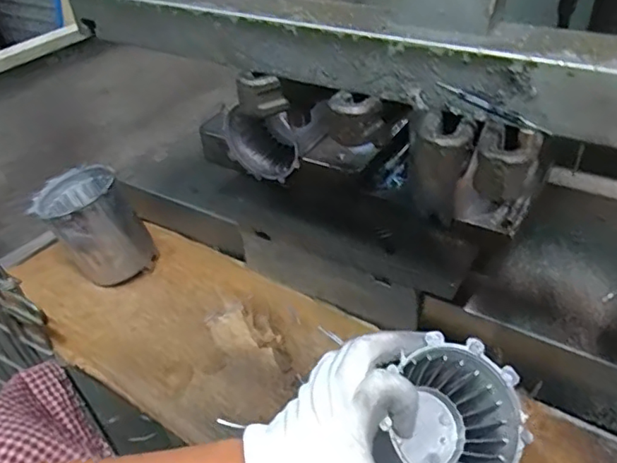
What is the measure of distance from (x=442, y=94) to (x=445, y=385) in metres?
0.206

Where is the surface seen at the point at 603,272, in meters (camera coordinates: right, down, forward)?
(0.294, 0.041, 0.543)

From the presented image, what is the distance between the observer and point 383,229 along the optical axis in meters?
0.539

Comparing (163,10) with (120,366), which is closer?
(163,10)

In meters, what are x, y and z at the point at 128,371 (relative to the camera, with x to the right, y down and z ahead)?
(-0.177, 0.138, 0.538)

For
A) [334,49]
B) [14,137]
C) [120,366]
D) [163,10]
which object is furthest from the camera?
[14,137]

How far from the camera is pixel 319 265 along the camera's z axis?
575mm

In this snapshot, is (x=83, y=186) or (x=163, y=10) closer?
(x=163, y=10)

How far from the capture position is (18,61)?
640 mm

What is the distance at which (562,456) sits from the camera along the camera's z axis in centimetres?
44.4

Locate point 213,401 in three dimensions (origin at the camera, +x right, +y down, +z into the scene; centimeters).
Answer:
(-8.8, 15.8, 50.7)

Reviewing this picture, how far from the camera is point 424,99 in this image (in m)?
0.328

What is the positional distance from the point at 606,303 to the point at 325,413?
31.6cm

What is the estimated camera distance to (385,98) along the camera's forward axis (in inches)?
13.56

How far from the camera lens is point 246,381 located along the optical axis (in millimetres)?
523

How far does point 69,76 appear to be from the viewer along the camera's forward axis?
0.706 m

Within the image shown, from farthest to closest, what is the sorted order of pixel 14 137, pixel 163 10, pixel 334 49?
pixel 14 137 > pixel 163 10 > pixel 334 49

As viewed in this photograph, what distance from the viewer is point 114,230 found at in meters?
0.608

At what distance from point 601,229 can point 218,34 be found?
443mm

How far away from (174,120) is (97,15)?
536 millimetres

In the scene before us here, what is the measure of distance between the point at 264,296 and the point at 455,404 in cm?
27.4

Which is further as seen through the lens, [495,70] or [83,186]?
[83,186]

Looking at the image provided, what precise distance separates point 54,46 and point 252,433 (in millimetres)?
533
